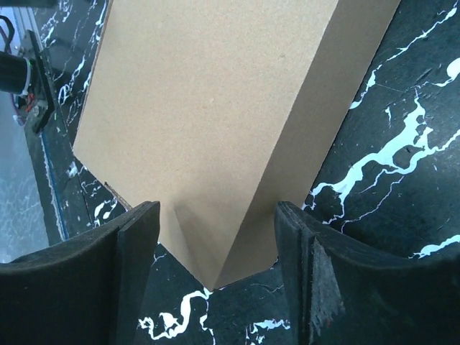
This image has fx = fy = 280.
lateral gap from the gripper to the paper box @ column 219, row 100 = right by 0.3cm
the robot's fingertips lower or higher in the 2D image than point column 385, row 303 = higher
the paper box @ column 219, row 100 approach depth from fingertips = 4.0cm
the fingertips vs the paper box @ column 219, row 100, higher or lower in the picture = lower
